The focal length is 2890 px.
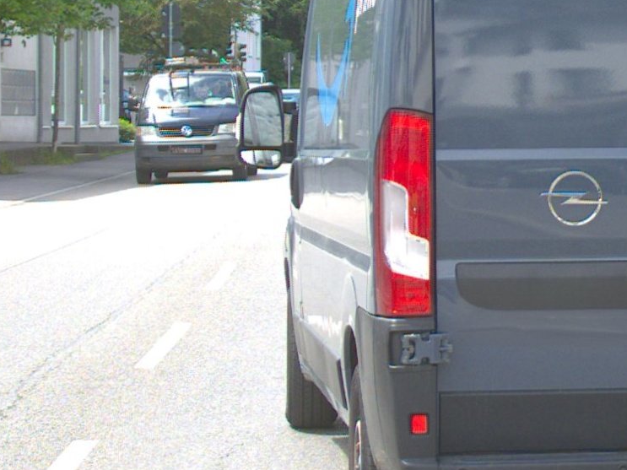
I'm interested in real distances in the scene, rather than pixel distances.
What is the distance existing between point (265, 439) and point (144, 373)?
2794mm

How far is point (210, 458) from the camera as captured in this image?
40.0 feet

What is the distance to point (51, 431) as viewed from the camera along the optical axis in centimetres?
1324

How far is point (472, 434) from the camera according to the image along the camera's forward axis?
26.1 ft

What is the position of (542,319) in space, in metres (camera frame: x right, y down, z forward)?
(0.65, 0.24, 8.23)

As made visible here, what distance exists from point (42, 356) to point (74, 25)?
43.8 metres

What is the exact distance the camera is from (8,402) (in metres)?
14.3

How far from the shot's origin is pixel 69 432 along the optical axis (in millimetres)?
13129

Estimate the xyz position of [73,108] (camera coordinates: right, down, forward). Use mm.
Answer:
(-5668, -2983, 68806)

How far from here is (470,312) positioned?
8.14 metres

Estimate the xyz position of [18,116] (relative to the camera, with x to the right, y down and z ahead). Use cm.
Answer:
(-647, -259, 6366)

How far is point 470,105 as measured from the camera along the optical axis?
26.5ft

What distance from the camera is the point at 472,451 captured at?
317 inches

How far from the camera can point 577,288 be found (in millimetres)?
8129
